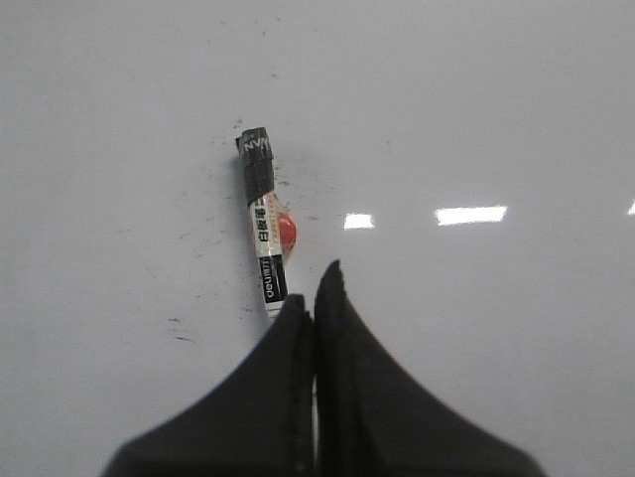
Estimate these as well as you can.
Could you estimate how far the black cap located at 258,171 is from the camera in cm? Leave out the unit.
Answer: 30.1
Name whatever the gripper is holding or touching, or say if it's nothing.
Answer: Nothing clearly visible
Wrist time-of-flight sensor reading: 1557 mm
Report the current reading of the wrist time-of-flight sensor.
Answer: The wrist time-of-flight sensor reads 1557 mm.
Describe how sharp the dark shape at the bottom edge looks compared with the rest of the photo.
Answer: The dark shape at the bottom is blurry and out of focus, while the rest is sharper.
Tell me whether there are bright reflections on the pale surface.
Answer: Yes, there are bright white reflections on the surface.
